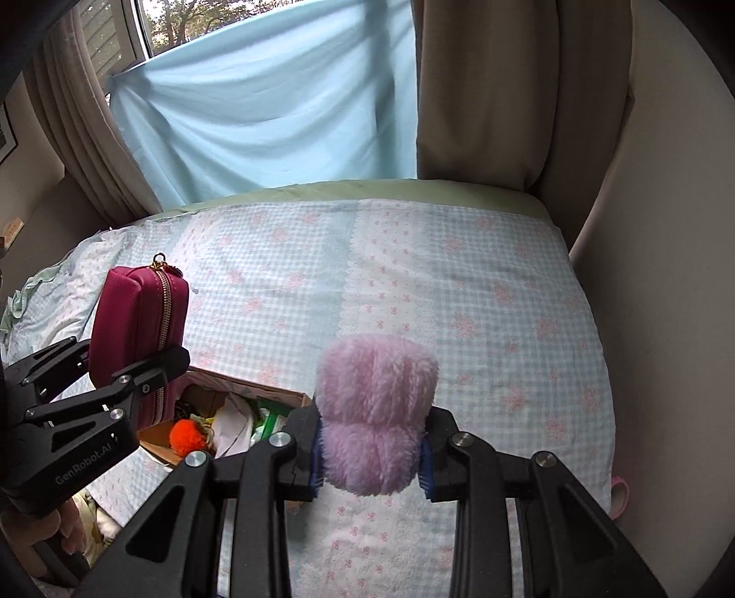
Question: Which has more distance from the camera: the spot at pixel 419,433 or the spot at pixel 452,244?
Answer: the spot at pixel 452,244

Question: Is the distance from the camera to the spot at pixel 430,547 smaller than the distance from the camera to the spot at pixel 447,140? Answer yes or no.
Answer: yes

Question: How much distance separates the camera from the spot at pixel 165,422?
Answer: about 40.6 cm

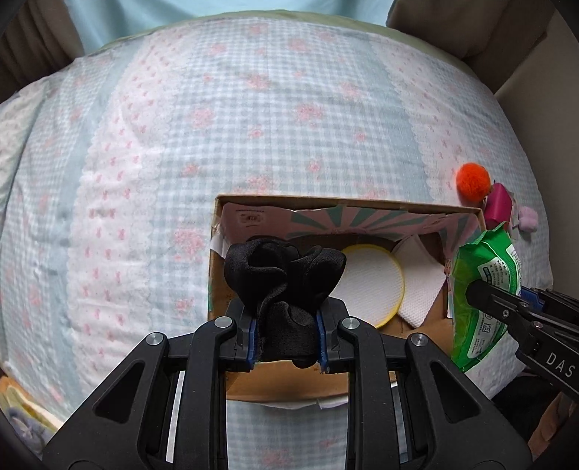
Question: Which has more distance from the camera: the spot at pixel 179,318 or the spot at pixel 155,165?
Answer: the spot at pixel 155,165

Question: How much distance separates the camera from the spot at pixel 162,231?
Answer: about 29.4 cm

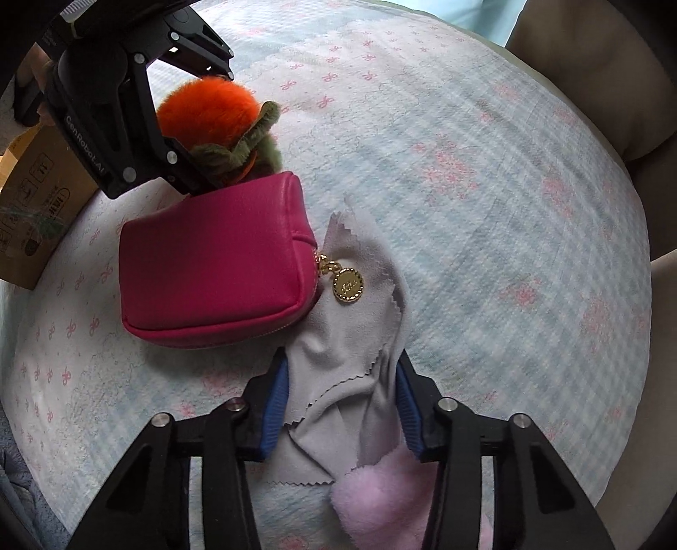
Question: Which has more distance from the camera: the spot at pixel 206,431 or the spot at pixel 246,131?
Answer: the spot at pixel 246,131

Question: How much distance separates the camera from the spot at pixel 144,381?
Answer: about 11.1 cm

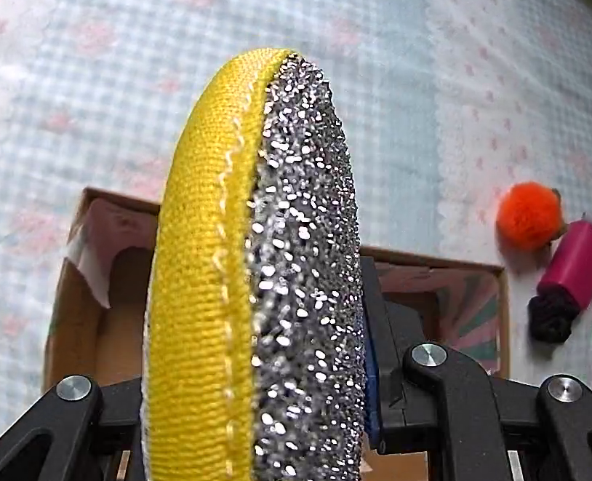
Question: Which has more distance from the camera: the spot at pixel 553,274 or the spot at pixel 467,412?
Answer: the spot at pixel 553,274

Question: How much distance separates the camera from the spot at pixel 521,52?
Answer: about 63.3 cm

